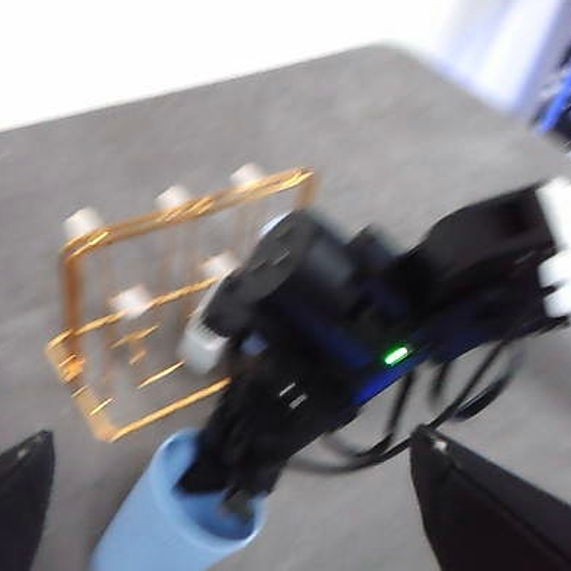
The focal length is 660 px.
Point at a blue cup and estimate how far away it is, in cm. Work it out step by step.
Pixel: (168, 534)
Edge pixels: (129, 495), (202, 569)
Size in pixels = √((202 − 129)² + (569 − 495)²) = 104 px
Real size ≈ 6.5 cm
Depth = focal length × real size ÷ size in pixels = 660 × 6.5 ÷ 104 = 41.2 cm
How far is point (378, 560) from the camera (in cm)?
52.3
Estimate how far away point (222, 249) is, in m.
0.755
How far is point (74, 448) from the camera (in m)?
0.560
